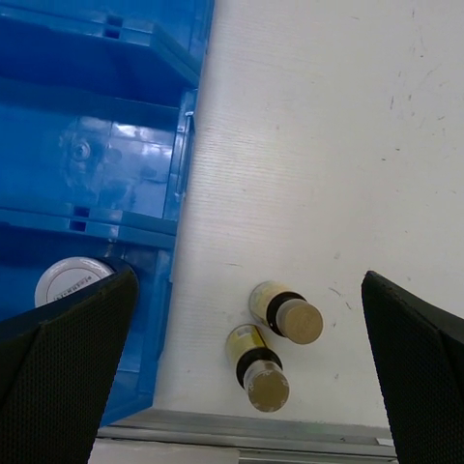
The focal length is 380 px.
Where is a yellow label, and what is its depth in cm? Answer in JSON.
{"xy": [246, 338], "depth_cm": 33.2}
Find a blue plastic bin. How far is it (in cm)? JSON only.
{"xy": [75, 92], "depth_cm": 38.7}
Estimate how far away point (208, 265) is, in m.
0.398
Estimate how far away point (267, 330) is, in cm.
40.1
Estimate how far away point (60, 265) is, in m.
0.285
